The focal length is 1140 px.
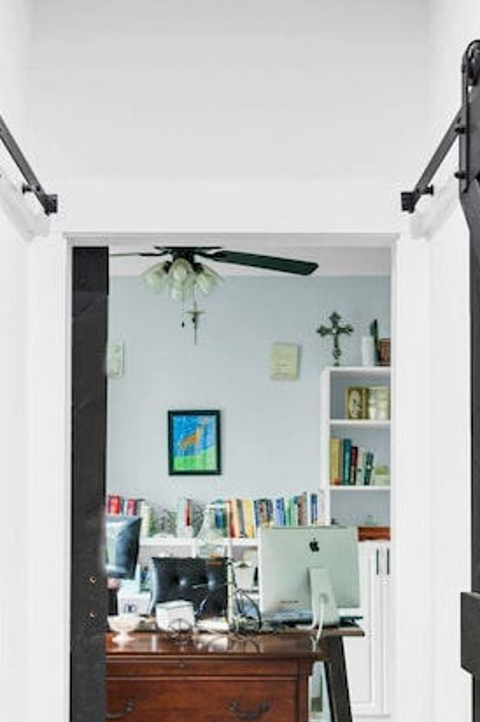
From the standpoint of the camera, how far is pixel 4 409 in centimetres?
280

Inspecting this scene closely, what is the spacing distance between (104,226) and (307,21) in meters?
0.81

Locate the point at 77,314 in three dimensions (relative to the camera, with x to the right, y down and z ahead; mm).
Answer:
(-476, -132, 3369)

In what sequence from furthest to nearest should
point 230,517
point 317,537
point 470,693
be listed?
point 230,517 > point 317,537 > point 470,693

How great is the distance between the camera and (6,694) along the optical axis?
8.77 feet

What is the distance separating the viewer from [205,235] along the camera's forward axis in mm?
3235

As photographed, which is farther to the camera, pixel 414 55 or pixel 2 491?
pixel 414 55

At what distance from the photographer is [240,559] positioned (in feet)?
22.4

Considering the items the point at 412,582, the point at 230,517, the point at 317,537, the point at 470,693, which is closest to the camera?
the point at 470,693

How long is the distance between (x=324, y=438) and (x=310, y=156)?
149 inches

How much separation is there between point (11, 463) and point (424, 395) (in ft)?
3.77

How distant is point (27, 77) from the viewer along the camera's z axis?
10.5ft

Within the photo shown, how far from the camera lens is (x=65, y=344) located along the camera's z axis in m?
3.25

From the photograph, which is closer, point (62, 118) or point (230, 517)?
point (62, 118)

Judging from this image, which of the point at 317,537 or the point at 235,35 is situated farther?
the point at 317,537

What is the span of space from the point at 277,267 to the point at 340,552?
1.27m

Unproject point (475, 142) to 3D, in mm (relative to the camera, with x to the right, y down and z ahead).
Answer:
(469, -429, 2336)

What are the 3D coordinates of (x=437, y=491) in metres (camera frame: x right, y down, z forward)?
(0.53, 0.35, 3.03)

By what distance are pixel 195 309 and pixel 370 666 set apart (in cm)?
232

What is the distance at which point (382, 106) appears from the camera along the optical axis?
3279 mm

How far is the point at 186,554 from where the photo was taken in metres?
6.80

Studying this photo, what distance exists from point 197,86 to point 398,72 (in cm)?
56

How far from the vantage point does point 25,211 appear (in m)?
2.97
